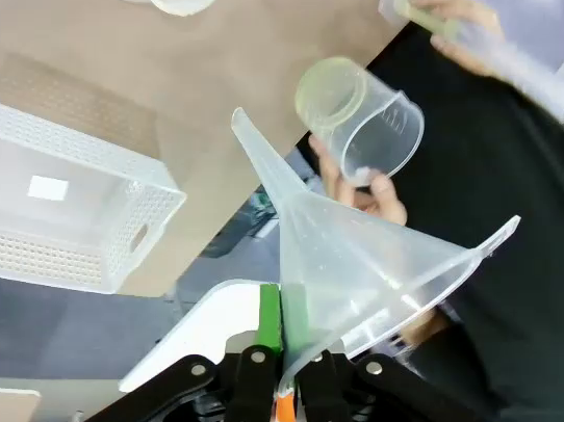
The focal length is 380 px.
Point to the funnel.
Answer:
(350,252)

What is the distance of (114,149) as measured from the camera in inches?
16.60

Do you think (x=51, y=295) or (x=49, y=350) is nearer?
(x=51, y=295)

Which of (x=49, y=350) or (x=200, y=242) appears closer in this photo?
(x=200, y=242)

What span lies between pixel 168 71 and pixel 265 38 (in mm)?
123

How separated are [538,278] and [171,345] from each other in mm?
836

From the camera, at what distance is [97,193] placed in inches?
18.44

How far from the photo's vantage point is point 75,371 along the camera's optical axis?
8.352 ft

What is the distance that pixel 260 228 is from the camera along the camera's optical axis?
2.343 m

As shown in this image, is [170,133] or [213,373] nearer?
[213,373]

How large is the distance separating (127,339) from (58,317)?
2.180ft

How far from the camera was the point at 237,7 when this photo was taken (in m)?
0.377

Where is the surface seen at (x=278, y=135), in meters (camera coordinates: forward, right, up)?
(0.551, -0.005, 0.112)

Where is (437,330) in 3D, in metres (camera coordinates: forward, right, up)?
(0.508, 0.232, -0.176)

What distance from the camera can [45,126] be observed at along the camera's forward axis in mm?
350

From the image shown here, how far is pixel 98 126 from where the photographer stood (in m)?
0.402

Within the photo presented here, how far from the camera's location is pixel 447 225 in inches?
18.38

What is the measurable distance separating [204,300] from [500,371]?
625 millimetres
